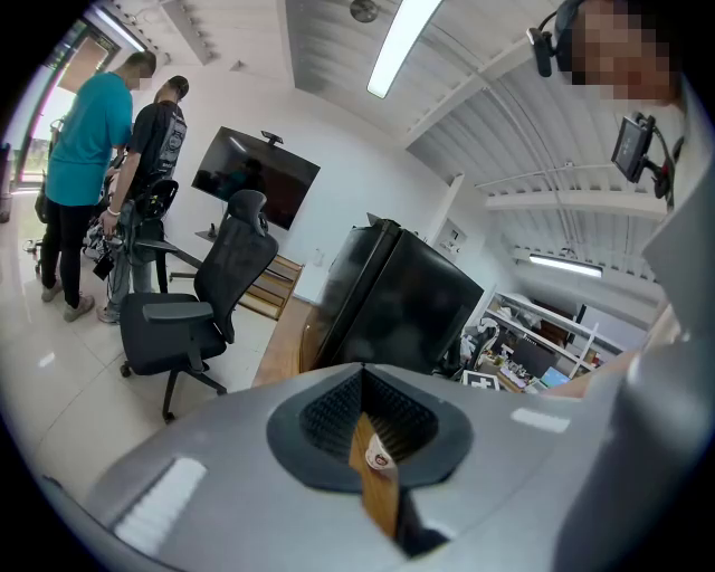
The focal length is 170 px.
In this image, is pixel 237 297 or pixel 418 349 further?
pixel 237 297

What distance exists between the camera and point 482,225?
6.997 ft

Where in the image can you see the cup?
[380,453]

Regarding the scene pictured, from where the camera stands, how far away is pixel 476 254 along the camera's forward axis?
223.9 centimetres

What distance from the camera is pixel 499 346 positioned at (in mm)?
2097

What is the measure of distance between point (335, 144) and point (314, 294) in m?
1.78

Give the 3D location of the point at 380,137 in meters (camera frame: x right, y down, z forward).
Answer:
(0.255, -1.808, 1.693)

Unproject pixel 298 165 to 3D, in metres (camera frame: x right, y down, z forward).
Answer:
(-0.560, -1.089, 1.319)

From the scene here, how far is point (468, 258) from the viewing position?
2217 mm

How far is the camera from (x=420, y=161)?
73.92 inches

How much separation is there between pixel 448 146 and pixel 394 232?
223.2 centimetres

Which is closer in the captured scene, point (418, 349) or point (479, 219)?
point (418, 349)

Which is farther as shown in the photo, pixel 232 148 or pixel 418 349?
pixel 232 148

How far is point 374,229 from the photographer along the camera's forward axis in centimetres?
37.0

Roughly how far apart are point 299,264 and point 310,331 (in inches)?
59.32

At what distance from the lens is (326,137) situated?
1568 millimetres

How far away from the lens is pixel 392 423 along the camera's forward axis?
0.08 meters

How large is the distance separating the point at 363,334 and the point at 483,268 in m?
2.99
